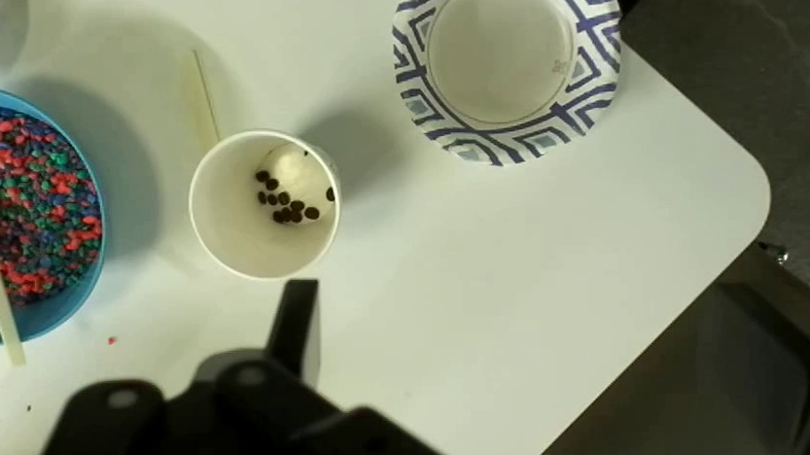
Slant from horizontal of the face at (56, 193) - 9 degrees
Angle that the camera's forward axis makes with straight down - 12 degrees
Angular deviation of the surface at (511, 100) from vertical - 85 degrees
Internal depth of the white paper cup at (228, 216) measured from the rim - 10 cm
